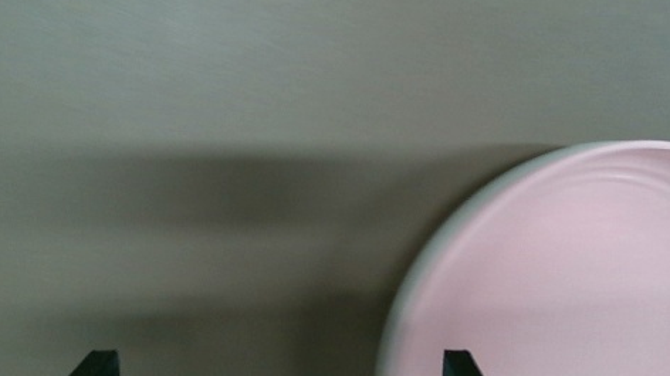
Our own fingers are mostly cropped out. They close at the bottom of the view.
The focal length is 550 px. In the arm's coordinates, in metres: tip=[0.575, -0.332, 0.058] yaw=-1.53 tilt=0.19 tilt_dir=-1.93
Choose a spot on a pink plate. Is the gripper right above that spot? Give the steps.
Pink plate: at (596, 305)
Spot straight below the gripper: (264, 283)
Offset right in the picture ≈ 0.148 m
Offset up in the picture ≈ -0.022 m
Picture right, in the arm's axes = (cos(yaw), sin(yaw)) = (cos(-1.53), sin(-1.53)) = (0.041, -0.999)
Picture up, in the arm's axes = (-sin(yaw), cos(yaw)) = (0.999, 0.041)
Move = offset right × picture right + offset up × picture up = 0.148 × (0.041, -0.999) + (-0.022) × (0.999, 0.041) = (-0.016, -0.149) m
Target = tip + move = (0.575, -0.332) + (-0.016, -0.149) = (0.559, -0.481) m
Length of the move = √((-0.016)² + (-0.149)²) = 0.150 m
Lined up (within 0.02 m)? 0.150 ≥ 0.02, so no
